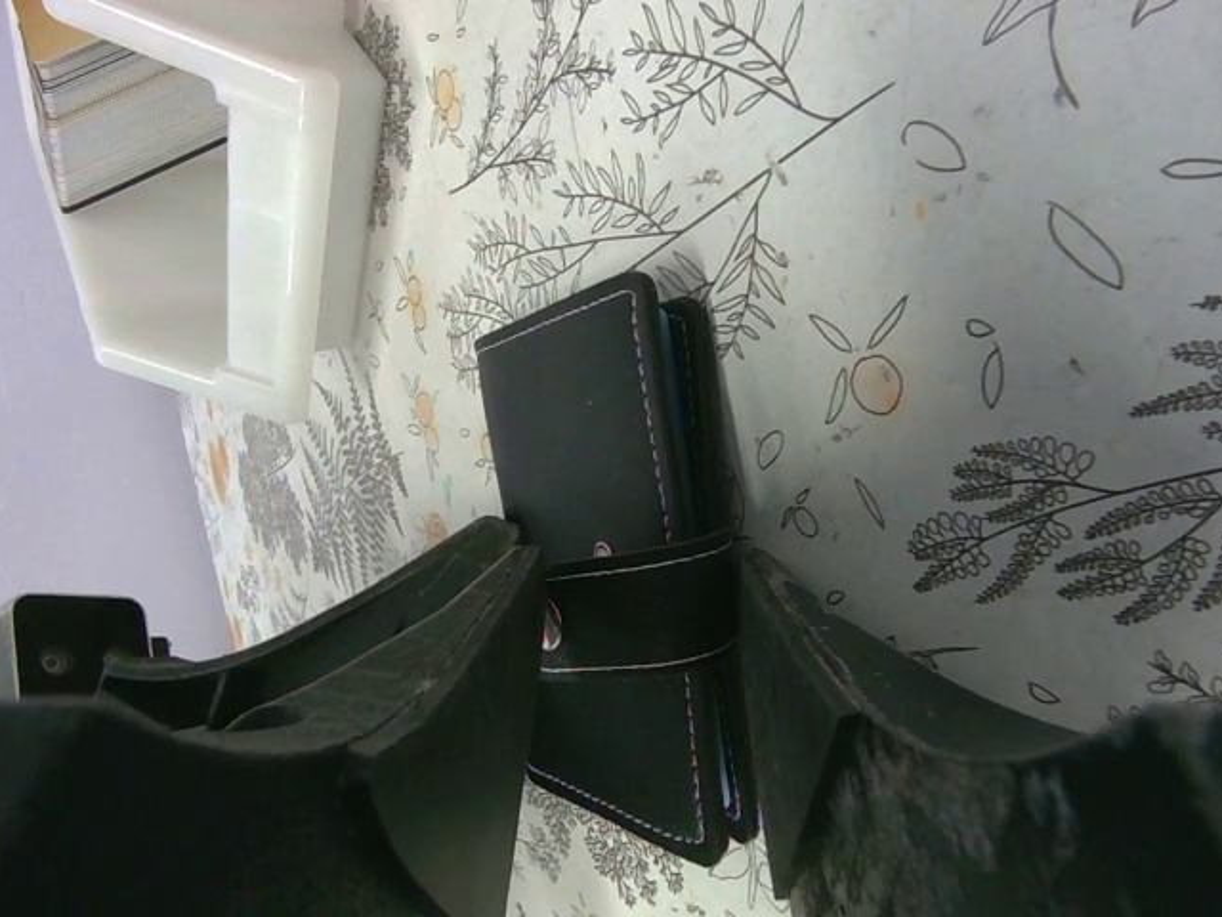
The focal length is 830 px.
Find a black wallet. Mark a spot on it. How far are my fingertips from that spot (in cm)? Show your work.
Where the fingertips would meet: pixel (641, 569), depth ≈ 14.9 cm
Black wallet: pixel (600, 390), depth ≈ 15.6 cm
Ahead = object depth - fingertip depth = 15.6 - 14.9 = 0.7 cm
Right of the fingertips ≈ -0.8 cm
Down from the fingertips ≈ -3.3 cm
Straight-line distance = √(ahead² + right² + down²) = √(0.7² + (-0.8)² + (-3.3)²) = 3.5 cm
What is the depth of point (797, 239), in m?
0.129
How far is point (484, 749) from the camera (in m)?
0.096
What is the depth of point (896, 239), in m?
0.115
